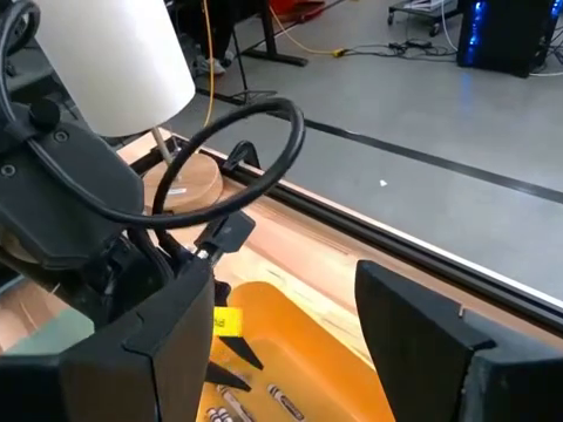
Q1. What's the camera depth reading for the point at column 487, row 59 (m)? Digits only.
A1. 2.59

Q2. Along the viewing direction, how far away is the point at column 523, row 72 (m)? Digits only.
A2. 2.47

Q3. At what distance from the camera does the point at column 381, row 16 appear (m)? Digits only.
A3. 3.67

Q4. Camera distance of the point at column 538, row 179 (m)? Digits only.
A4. 1.77

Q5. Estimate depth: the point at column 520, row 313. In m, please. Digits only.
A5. 0.40

